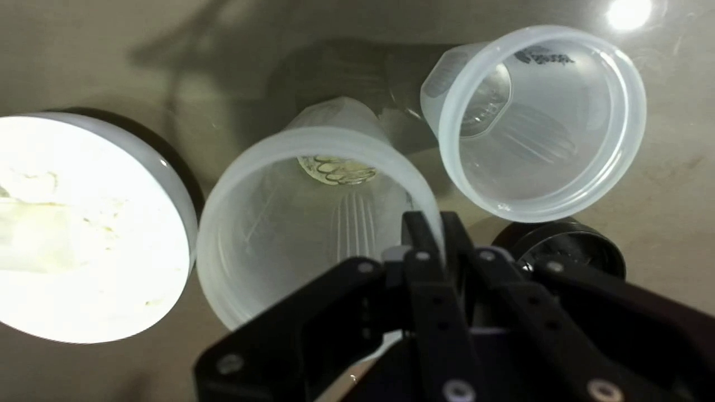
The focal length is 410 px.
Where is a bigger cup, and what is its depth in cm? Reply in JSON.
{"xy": [532, 96], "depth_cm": 27.9}
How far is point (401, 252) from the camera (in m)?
0.140
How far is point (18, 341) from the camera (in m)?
0.377
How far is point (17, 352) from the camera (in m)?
0.382
